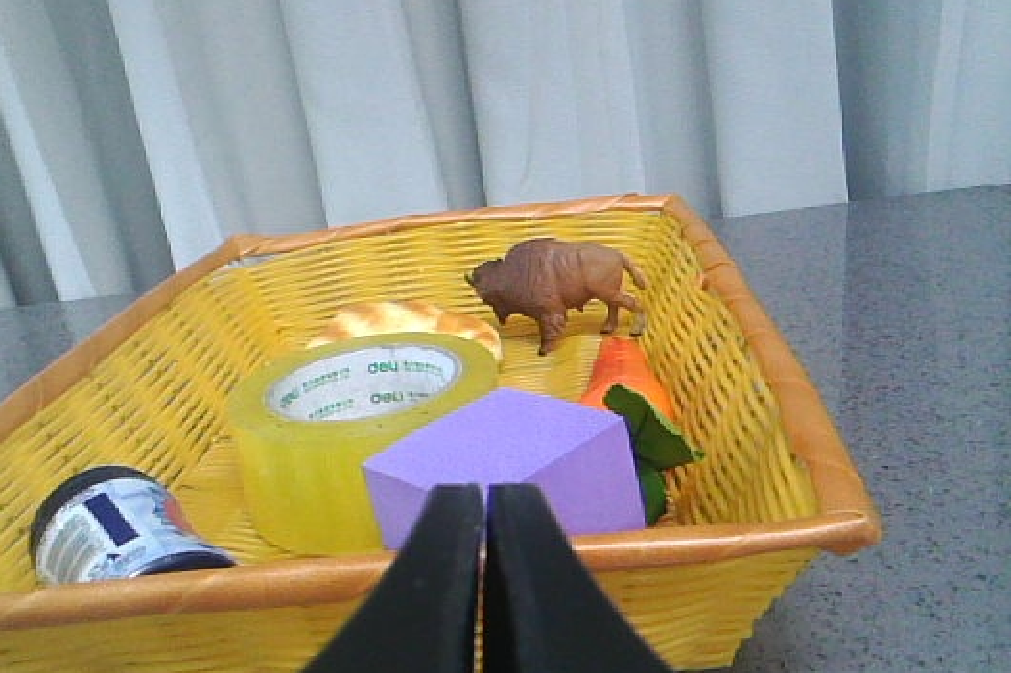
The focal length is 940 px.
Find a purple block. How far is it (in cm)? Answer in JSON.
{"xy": [501, 463], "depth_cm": 26.1}
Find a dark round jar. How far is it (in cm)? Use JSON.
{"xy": [119, 528], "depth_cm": 27.2}
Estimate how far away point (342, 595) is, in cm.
21.1
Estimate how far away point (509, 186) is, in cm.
73.5
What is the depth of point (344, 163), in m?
0.743
